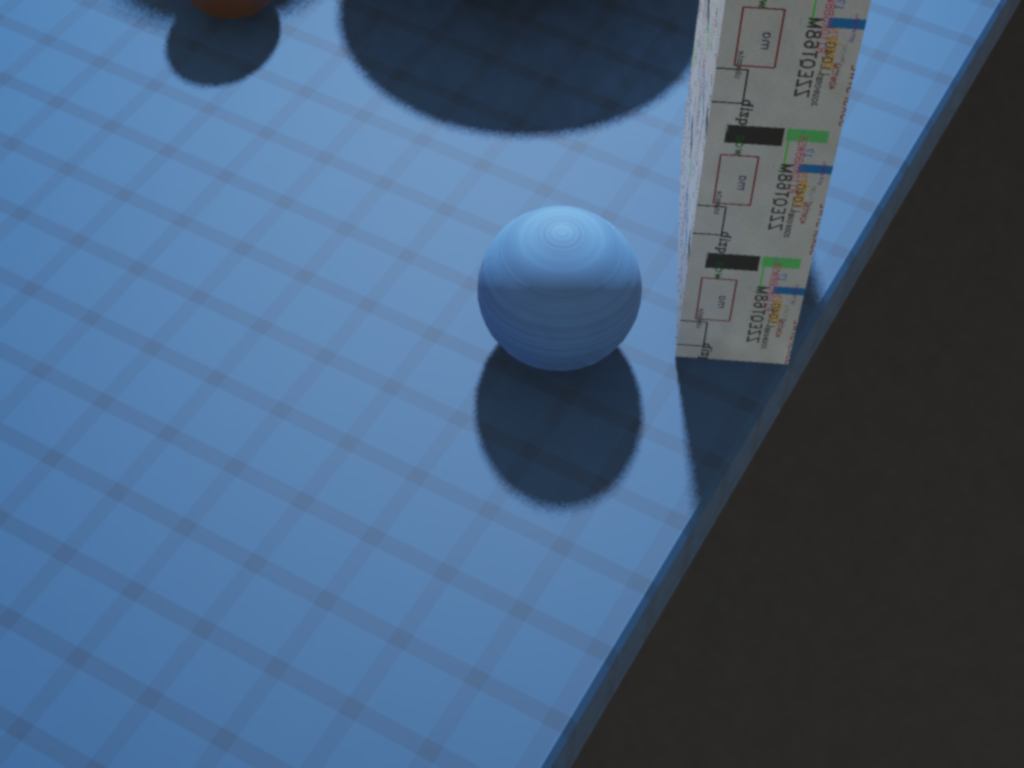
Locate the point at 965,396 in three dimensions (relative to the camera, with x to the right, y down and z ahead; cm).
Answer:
(38.2, 1.1, 139.3)

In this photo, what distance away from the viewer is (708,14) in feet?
1.640

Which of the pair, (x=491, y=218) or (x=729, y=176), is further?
(x=491, y=218)

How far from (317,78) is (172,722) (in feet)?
0.884

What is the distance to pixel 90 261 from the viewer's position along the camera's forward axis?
0.573 meters

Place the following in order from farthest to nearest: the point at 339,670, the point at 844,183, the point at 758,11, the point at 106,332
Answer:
1. the point at 844,183
2. the point at 106,332
3. the point at 339,670
4. the point at 758,11

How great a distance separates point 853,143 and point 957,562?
751mm

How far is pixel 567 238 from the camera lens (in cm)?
51.0

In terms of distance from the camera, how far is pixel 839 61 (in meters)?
0.444

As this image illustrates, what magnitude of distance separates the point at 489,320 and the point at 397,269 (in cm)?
6.2

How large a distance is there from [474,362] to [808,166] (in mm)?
133

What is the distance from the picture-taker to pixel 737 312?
20.81 inches

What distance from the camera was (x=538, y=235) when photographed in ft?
1.679

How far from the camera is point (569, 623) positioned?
0.488 m

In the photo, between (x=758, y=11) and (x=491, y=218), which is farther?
(x=491, y=218)

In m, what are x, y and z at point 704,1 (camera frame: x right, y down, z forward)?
(0.061, -0.122, 0.526)

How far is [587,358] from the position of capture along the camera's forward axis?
522mm

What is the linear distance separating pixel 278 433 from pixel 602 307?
112 mm

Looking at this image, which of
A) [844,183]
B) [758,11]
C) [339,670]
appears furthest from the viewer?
[844,183]

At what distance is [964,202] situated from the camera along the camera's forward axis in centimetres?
153.2

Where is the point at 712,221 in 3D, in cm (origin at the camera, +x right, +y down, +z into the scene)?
(6.0, -4.9, 49.7)

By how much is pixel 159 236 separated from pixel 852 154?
9.96 inches

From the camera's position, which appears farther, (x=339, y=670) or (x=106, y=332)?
(x=106, y=332)
